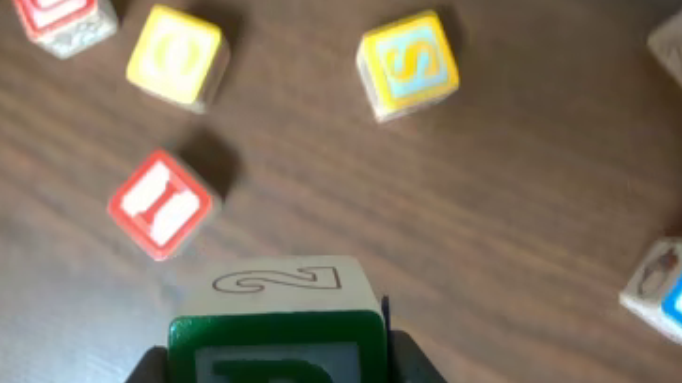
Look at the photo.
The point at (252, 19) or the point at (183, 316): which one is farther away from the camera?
the point at (252, 19)
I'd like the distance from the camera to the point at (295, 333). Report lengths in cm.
8.1 centimetres
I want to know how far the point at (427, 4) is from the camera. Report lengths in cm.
26.4 centimetres
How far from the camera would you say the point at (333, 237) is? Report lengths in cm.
26.0 centimetres
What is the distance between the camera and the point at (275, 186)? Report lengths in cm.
25.9 centimetres
